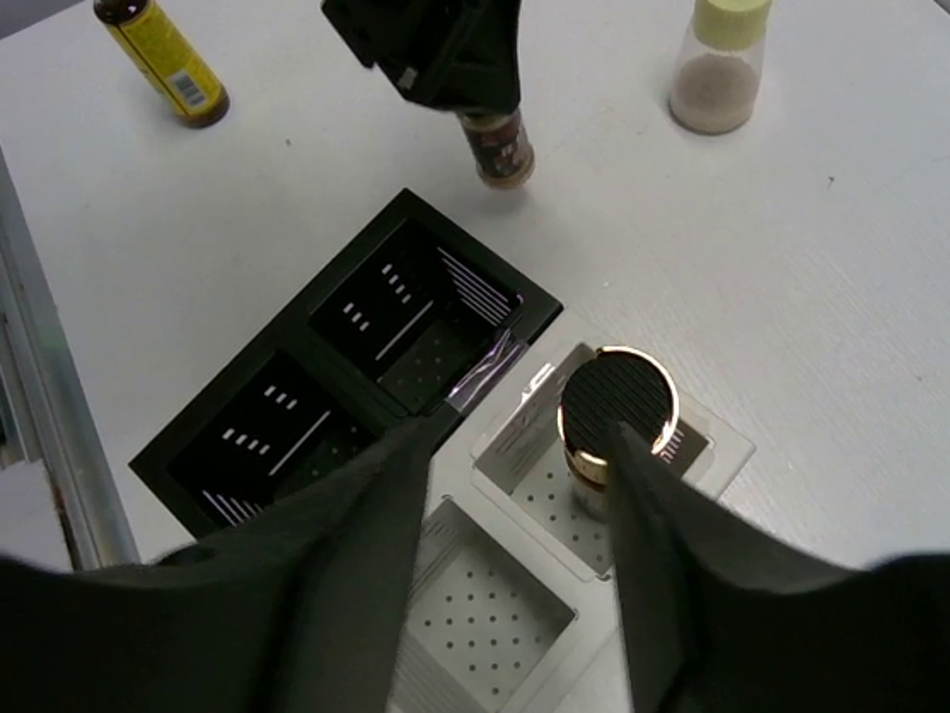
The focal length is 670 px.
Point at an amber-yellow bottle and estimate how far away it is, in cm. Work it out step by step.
Pixel: (125, 7)
Opposite edges: (120, 43), (161, 10)
Size in pixels = sqrt((161 - 120)^2 + (43 - 10)^2) = 53 px
Actual size: about 3.6 cm
Distance = focal length * actual size / size in pixels = 670 * 3.6 / 53 = 45.5 cm
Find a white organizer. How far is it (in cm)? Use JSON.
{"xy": [512, 609], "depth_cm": 37.0}
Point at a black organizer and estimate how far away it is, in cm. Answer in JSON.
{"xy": [394, 326], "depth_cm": 39.9}
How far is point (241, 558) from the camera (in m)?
0.074
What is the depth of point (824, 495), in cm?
40.2
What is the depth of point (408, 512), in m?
0.128
